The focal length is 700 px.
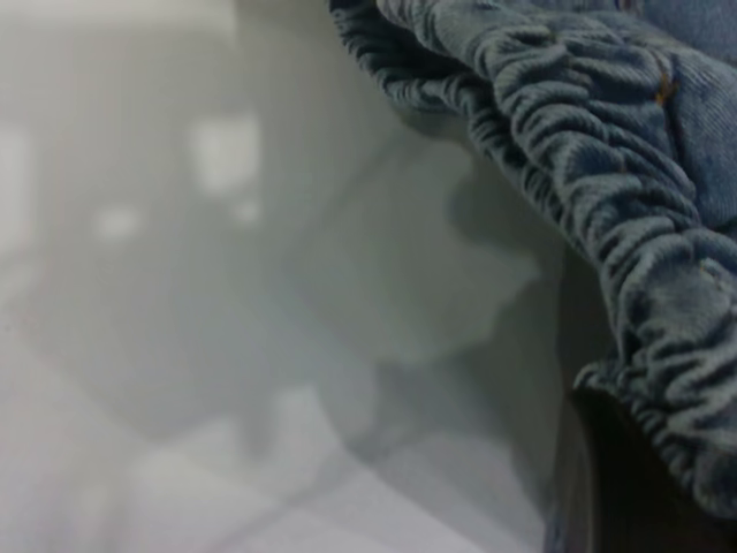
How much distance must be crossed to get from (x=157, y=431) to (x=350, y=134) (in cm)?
11.7

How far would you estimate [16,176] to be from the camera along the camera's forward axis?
0.205m

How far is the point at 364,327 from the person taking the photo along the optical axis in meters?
0.252

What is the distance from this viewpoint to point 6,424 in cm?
21.8

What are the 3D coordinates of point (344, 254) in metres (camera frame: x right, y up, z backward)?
(-0.011, 0.011, -0.243)

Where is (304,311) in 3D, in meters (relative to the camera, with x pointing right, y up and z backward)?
(-0.025, -0.009, -0.243)

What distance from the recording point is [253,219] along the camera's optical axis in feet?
0.755

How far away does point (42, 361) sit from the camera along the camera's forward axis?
218 millimetres

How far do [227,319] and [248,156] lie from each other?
54mm

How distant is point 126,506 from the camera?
0.235 metres

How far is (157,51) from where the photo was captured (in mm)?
210

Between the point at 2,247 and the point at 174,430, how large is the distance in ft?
0.256

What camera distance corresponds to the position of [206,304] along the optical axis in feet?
0.758

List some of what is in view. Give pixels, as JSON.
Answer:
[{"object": "waistband", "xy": [599, 186]}]

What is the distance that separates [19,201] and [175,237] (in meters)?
0.045
